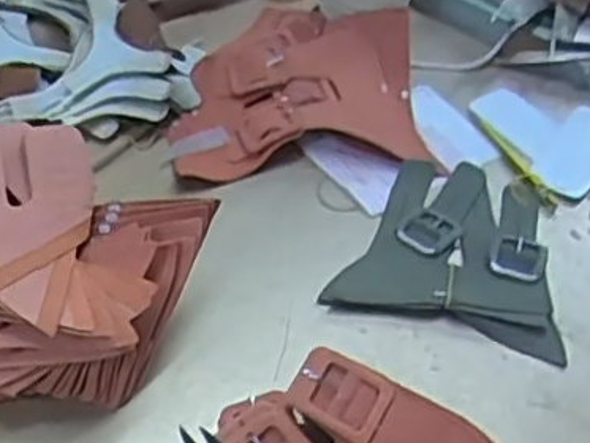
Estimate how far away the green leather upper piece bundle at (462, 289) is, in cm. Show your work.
Endpoints: (319, 295), (567, 360)
Actual span ≈ 20.7 cm
Apparent span = √((567 - 319)² + (360 - 295)²) = 256 px
Focal length ≈ 900 px
Depth = focal length × actual span / apparent span = 900 × 20.7 / 256 = 72.8 cm
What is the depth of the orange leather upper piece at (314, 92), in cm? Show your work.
Endpoints: (167, 131), (410, 104)
Actual span ≈ 22.5 cm
Apparent span = √((410 - 167)² + (131 - 104)²) = 244 px
Depth = focal length × actual span / apparent span = 900 × 22.5 / 244 = 83.0 cm
